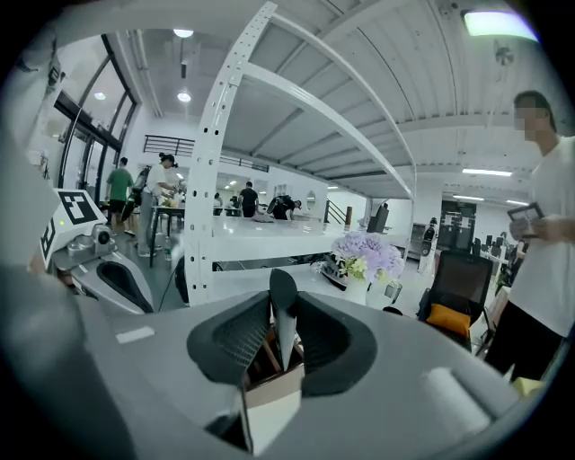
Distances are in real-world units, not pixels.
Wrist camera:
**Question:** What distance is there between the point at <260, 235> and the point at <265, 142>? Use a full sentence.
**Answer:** Measured in 3D, the distance from the point at <260, 235> to the point at <265, 142> is 557 mm.

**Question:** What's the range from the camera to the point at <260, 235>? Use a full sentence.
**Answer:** Along the camera's viewing axis, the point at <260, 235> is 313 mm out.

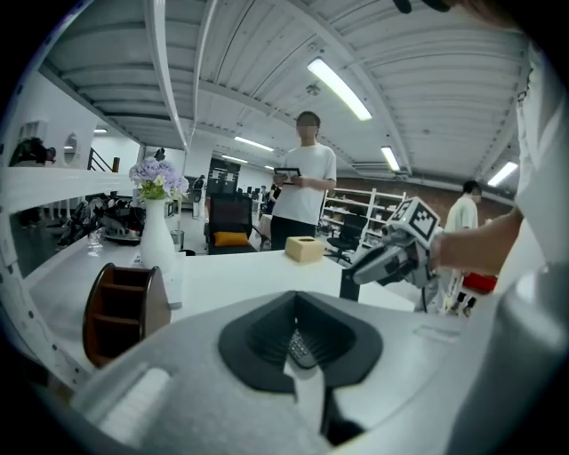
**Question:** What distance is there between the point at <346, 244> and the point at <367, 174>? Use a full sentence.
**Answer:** Measured in 3D, the distance from the point at <346, 244> to the point at <367, 174> is 3155 mm.

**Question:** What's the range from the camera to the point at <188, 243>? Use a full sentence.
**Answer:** Along the camera's viewing axis, the point at <188, 243> is 2041 mm out.

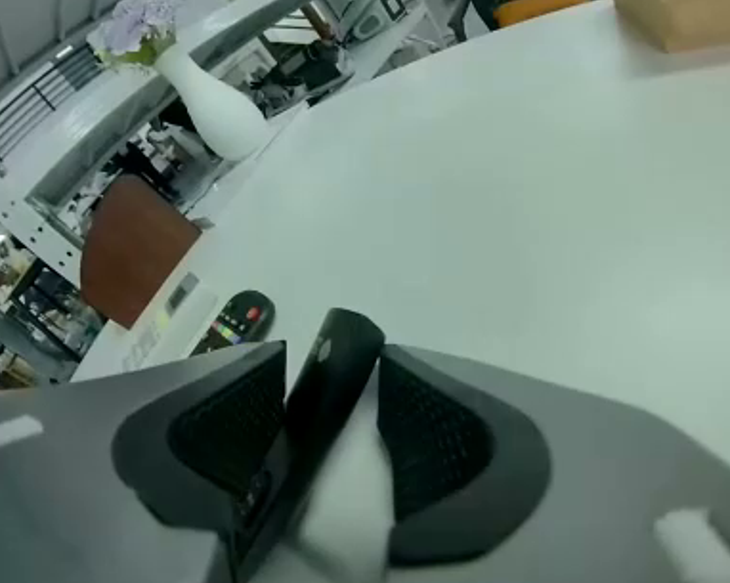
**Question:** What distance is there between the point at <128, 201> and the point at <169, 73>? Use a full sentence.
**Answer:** Measured in 3D, the distance from the point at <128, 201> to the point at <169, 73> is 211 mm.

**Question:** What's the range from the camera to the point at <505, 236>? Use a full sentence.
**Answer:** Along the camera's viewing axis, the point at <505, 236> is 126 mm out.

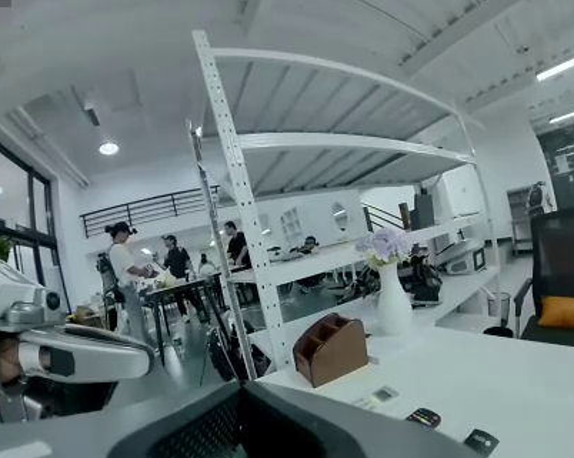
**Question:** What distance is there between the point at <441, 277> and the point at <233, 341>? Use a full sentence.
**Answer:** Measured in 3D, the distance from the point at <441, 277> to the point at <233, 341> is 1589 mm.

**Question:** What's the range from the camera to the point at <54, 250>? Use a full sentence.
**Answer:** Along the camera's viewing axis, the point at <54, 250> is 3435 mm out.

